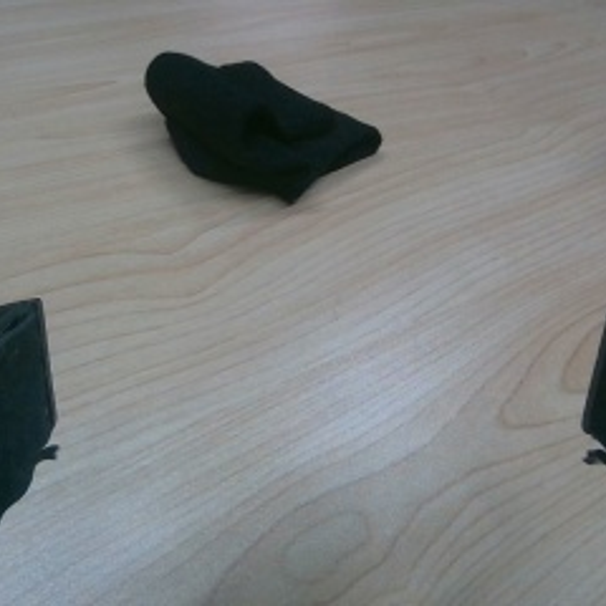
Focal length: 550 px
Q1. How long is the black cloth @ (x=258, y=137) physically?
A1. Approx. 0.095 m

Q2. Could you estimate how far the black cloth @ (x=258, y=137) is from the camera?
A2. Approx. 0.231 m

